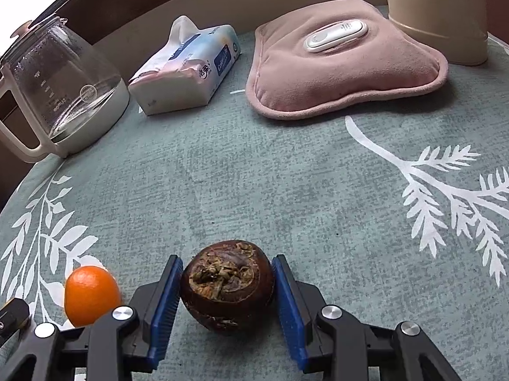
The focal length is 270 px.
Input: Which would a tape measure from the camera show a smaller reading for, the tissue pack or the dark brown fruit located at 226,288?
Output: The dark brown fruit
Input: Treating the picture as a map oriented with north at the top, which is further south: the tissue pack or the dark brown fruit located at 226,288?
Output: The dark brown fruit
